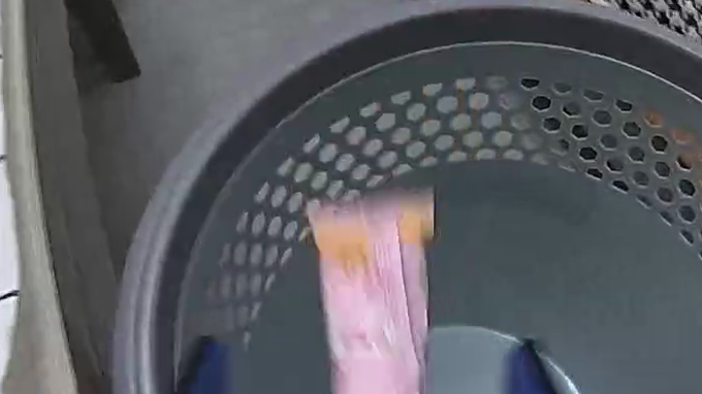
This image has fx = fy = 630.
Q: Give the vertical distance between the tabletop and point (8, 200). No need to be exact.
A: Roughly 0.00 m
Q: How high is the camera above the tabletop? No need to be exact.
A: Roughly 0.14 m
